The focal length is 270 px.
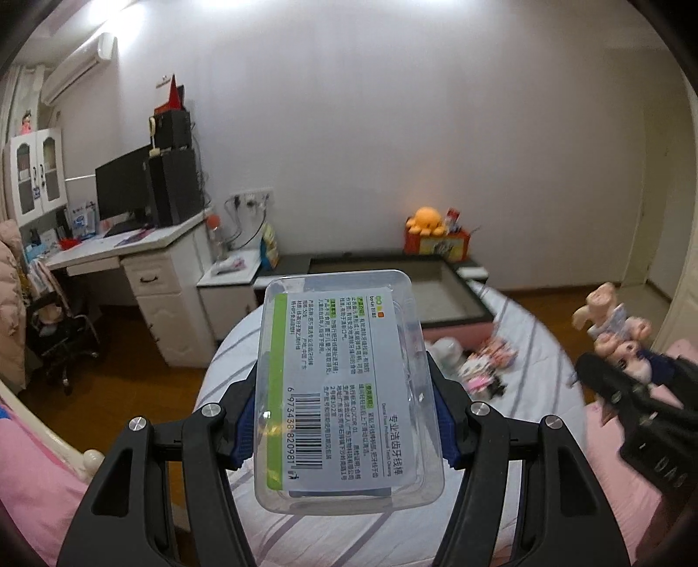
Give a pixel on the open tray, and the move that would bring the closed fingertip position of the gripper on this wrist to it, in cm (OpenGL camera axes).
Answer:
[454,299], offset (21.1, 1.2, -34.7)

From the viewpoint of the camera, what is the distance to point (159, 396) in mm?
1055

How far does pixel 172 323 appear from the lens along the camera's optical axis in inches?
43.57

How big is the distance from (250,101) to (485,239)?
1617 millimetres

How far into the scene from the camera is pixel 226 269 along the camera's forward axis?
126.4cm

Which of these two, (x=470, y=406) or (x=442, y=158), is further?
(x=442, y=158)

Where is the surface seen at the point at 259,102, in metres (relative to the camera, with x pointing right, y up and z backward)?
(-0.434, 0.964, -1.116)

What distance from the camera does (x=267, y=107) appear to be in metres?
1.14

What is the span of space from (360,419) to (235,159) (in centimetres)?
150.8

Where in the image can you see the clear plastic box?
(345,388)

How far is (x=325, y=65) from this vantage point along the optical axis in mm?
1038

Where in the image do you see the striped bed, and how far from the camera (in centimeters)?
[537,375], 29.3 centimeters

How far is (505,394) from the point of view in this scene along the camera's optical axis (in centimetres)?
27.8

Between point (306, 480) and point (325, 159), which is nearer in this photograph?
point (306, 480)

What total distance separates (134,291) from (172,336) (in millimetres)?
306

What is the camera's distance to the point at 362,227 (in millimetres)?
1482

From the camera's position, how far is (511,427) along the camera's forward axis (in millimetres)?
64

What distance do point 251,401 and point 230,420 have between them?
0.035 ft

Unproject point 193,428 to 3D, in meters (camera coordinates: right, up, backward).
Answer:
(-0.044, -0.041, -0.062)
